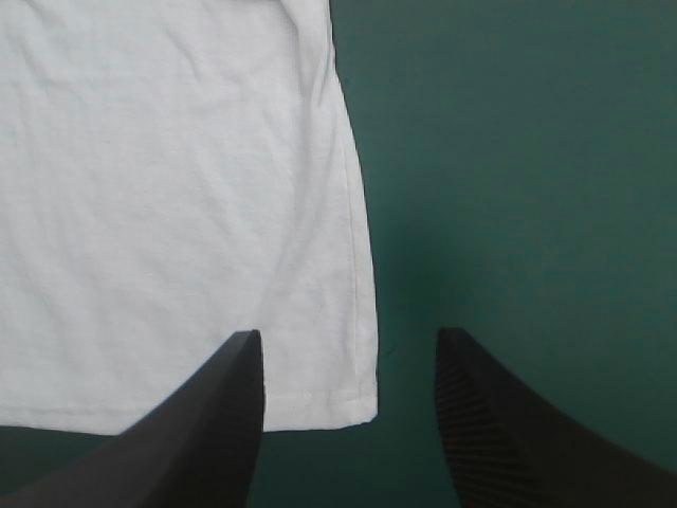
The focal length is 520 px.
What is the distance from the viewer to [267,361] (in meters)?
0.302

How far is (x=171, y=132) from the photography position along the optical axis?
0.310 metres

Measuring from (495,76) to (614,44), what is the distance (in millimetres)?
62

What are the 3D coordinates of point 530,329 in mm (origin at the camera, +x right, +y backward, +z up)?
(105, -286, -54)

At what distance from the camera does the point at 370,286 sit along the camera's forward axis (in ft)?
0.974

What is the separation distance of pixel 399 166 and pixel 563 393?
0.496 ft

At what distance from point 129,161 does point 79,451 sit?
178mm

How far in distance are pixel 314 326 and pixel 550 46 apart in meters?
0.201

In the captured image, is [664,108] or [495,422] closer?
[495,422]

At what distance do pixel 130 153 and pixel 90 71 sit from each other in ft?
0.184

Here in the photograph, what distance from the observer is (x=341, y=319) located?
0.978 ft

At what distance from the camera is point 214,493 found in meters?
0.084

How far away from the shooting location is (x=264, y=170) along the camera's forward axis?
302 millimetres

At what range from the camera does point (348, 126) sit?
0.297 m

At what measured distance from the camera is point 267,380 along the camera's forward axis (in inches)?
11.92

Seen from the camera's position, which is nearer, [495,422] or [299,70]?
[495,422]

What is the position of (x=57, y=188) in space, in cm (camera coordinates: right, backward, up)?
(-16.9, -31.9, 2.5)

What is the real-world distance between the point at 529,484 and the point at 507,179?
239 mm

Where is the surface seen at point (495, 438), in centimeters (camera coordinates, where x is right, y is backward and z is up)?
(2.4, -8.1, -3.2)

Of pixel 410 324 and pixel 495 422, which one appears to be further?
pixel 410 324

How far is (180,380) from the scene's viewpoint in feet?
1.018
